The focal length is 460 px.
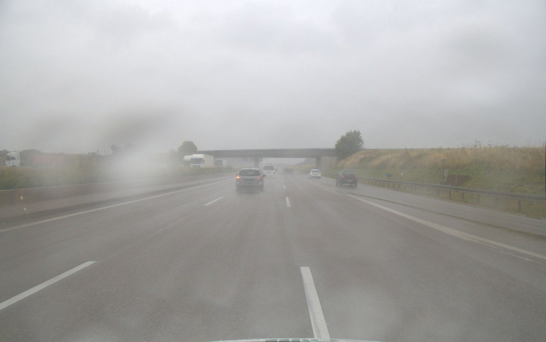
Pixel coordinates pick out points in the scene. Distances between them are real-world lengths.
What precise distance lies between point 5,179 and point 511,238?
1429cm

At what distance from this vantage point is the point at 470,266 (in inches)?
288

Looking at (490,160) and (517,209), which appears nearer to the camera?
(517,209)

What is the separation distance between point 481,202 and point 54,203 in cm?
2121

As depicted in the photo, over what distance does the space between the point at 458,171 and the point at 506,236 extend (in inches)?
1136

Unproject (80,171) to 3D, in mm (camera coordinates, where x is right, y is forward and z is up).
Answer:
(-8658, 20148, -160)

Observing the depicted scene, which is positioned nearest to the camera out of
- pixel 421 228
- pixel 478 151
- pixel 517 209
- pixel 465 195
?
pixel 421 228

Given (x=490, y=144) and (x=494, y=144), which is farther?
(x=494, y=144)

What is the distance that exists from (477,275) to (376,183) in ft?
148

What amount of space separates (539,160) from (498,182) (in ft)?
8.88

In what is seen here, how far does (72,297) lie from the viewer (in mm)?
5441

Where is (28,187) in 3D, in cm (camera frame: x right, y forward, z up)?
(-806, 1485, -58)

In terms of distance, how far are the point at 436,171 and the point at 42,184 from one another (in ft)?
116

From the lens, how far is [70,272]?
680 cm

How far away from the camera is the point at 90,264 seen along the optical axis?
7.21m

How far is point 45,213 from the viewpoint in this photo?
15.1 m

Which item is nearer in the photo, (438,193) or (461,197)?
(461,197)

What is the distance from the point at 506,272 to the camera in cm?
692

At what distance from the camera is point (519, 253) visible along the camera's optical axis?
28.1ft

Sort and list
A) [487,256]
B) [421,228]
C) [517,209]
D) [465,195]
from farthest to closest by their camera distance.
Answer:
[465,195]
[517,209]
[421,228]
[487,256]

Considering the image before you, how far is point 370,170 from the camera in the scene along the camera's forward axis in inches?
2849

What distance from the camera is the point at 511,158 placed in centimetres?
3173

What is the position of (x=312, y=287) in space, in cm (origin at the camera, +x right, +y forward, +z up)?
(46, 599, -148)
